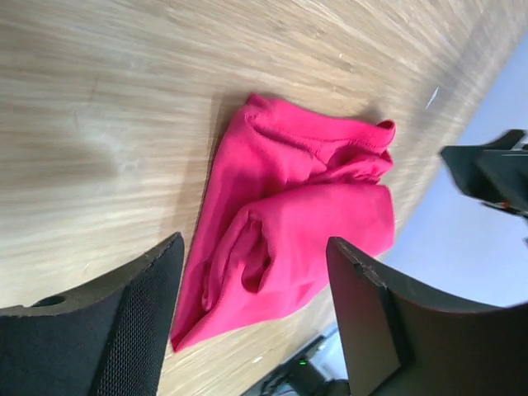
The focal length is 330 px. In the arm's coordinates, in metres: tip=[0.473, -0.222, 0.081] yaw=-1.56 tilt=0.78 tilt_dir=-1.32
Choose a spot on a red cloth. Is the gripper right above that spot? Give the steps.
Red cloth: at (295, 173)
Where the gripper would land: (181, 181)
Gap right in the image ≈ 0.075 m
Gap up in the image ≈ -0.022 m, ignoring height (the point only appears above the landing spot because of the viewpoint)
Image right, in the arm's axes = (cos(yaw), sin(yaw)) = (cos(-1.56), sin(-1.56)) = (0.011, -1.000)
Image up, in the arm's axes = (-sin(yaw), cos(yaw)) = (1.000, 0.011)
Move = gap right * image right + gap up * image up = 0.075 * (0.011, -1.000) + (-0.022) * (1.000, 0.011) = (-0.021, -0.075) m
New position = tip + move = (0.473, -0.222) + (-0.021, -0.075) = (0.452, -0.297) m
Distance to move = sqrt((-0.021)^2 + (-0.075)^2) = 0.078 m
Lined up (within 0.02 m)? 0.078 >= 0.02, so no
